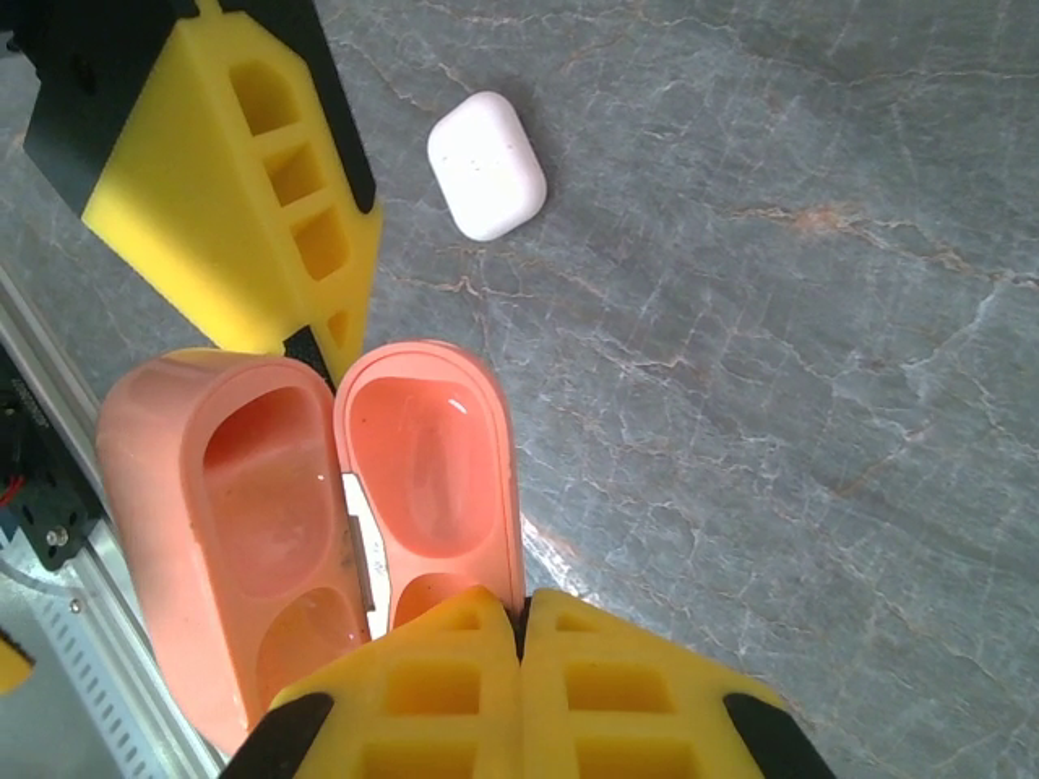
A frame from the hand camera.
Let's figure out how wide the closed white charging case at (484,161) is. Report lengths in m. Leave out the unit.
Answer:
0.044
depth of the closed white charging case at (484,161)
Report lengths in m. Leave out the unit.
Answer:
0.268
